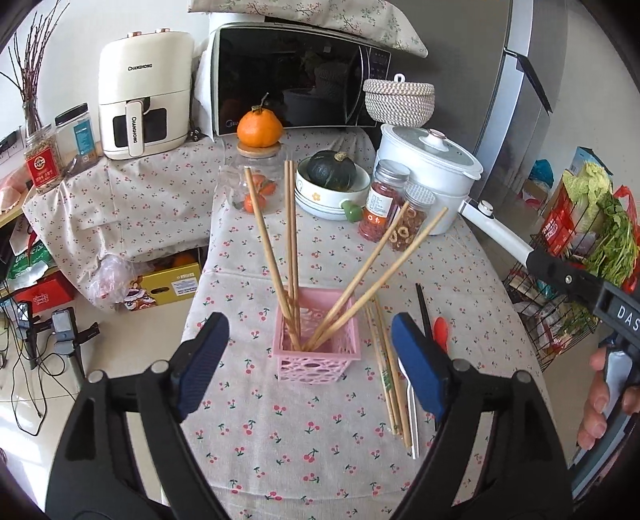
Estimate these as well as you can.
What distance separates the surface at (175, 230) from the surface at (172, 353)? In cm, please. 31.9 cm
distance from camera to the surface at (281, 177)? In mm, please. 496 mm
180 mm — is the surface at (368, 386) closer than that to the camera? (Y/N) N
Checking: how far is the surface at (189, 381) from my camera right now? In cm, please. 6.7 cm
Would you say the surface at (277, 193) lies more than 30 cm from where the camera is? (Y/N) Y
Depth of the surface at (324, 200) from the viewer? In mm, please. 437 mm
